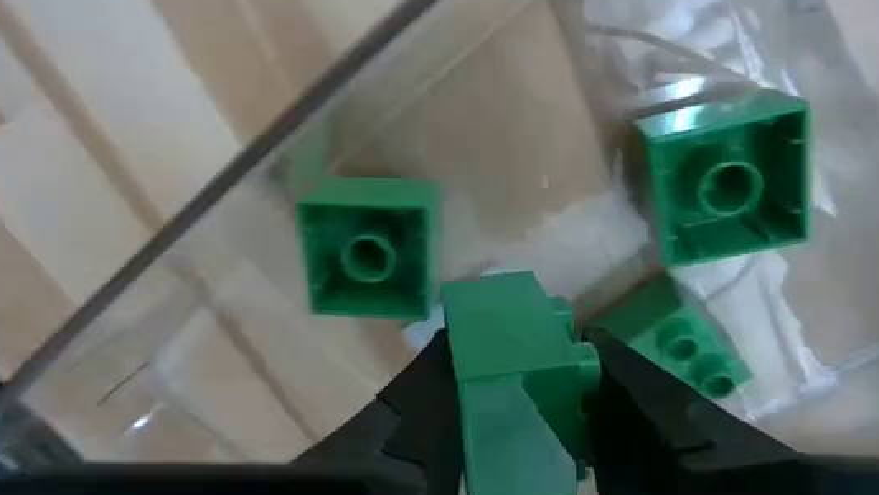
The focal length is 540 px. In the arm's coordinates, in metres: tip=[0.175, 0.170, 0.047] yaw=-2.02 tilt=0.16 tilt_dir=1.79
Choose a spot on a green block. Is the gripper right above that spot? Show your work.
Green block: at (507, 398)
Where the gripper would land: (511, 355)
Error right in the picture ≈ 0.000 m
Error up in the picture ≈ 0.008 m (as if seen from straight overhead; perspective puts the point's pixel below the landing spot)
Picture right, in the arm's axes = (cos(yaw), sin(yaw)) = (cos(-2.02), sin(-2.02)) = (-0.434, -0.901)
Picture up, in the arm's axes = (-sin(yaw), cos(yaw)) = (0.901, -0.434)
Move = error right × picture right + error up × picture up = 0.000 × (-0.434, -0.901) + 0.008 × (0.901, -0.434) = (0.007, -0.003) m
Target = tip + move = (0.175, 0.170) + (0.007, -0.003) = (0.182, 0.167) m
Distance to move = √(0.007² + (-0.003)²) = 0.008 m
Lined up (within 0.02 m)? 0.008 < 0.02, so yes
